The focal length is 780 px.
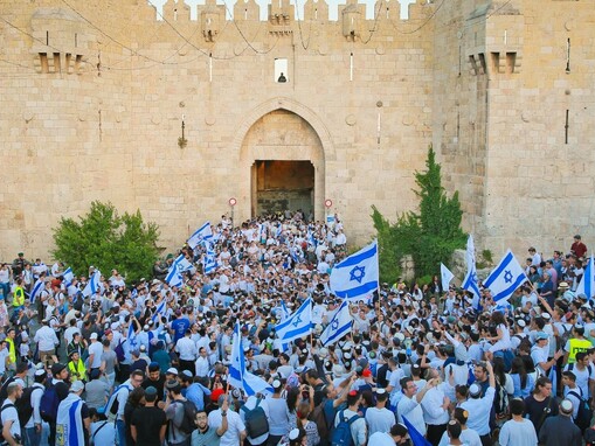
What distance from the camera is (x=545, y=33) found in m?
21.0

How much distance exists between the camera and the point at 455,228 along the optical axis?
22584 mm

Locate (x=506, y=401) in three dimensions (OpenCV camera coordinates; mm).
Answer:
(2662, 2268, 9947)

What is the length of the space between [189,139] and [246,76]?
2787 mm

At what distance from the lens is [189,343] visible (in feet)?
39.8

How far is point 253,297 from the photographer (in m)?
16.3

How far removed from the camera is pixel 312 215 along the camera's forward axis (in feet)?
96.0

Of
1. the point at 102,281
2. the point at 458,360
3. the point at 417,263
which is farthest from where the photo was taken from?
the point at 417,263

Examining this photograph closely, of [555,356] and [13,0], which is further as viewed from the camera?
[13,0]

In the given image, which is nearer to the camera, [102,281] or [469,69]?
[102,281]

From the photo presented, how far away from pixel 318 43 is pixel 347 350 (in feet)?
53.4

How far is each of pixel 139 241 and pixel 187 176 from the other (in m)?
4.81

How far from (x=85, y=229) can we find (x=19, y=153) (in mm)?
3466

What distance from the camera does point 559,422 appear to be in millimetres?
7881

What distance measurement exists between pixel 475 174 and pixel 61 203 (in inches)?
474

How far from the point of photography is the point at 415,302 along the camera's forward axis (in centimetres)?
1522

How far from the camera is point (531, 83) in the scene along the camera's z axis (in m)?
21.2

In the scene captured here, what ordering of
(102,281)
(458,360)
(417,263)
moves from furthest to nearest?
(417,263) → (102,281) → (458,360)

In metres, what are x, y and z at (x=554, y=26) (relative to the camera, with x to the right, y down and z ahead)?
(6.89, -5.28, 20.95)

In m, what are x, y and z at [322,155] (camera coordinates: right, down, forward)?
(0.83, -2.27, 26.47)

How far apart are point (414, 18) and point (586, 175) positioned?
25.3ft

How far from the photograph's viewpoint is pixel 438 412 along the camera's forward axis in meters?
8.80

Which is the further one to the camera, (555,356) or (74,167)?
(74,167)
